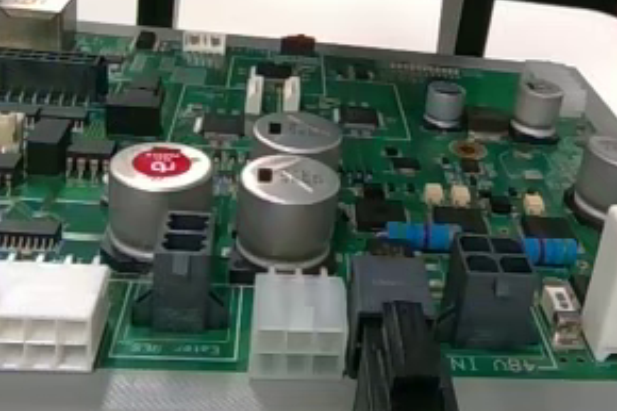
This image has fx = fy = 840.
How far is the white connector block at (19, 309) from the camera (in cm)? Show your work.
Real size ≈ 1.6 cm
Endpoints: (19, 260), (19, 369)
Apparent size = 369 − 260 = 109 px
Depth = focal length × real size / apparent size = 840 × 1.6 / 109 = 12.3 cm
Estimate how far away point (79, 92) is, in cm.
20.5
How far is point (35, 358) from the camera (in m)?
0.122
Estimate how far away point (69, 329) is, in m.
0.123
